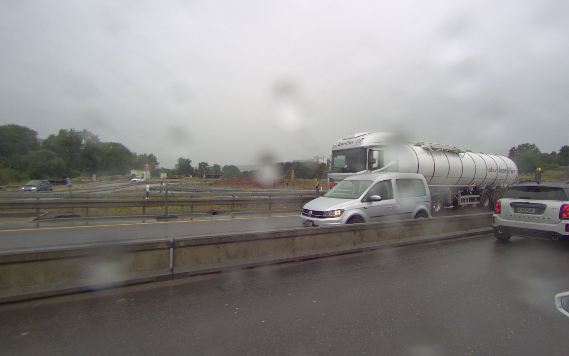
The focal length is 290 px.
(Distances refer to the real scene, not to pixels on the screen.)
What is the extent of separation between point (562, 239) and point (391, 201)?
3553mm

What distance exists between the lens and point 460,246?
7563 mm

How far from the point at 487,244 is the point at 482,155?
12670 millimetres

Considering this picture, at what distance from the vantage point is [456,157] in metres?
15.5

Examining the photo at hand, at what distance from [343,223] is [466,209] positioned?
140 inches

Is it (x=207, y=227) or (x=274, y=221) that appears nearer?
(x=207, y=227)

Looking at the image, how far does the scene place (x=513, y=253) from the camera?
6.59m

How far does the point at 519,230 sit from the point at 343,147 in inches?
305

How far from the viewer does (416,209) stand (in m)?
8.61

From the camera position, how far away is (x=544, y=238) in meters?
6.26

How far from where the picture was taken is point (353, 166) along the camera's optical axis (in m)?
13.1

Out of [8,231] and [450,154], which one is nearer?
[8,231]

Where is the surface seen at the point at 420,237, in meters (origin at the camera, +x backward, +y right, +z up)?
(-7.44, 3.42, -1.40)

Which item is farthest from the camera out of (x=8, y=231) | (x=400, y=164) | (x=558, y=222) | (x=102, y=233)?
(x=400, y=164)

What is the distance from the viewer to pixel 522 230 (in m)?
6.55

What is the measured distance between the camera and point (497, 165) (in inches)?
697

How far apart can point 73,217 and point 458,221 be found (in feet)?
42.0

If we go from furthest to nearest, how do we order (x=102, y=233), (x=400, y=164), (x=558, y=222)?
(x=400, y=164) > (x=102, y=233) > (x=558, y=222)

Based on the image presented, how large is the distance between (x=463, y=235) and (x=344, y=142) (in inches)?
271

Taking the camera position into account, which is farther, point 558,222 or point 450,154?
point 450,154

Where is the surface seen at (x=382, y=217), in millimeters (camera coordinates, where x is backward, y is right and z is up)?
(-7851, 2574, -971)

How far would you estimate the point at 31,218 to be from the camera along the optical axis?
32.7 ft

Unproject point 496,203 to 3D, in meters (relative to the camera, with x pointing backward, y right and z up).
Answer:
(-7.04, 5.07, -0.54)
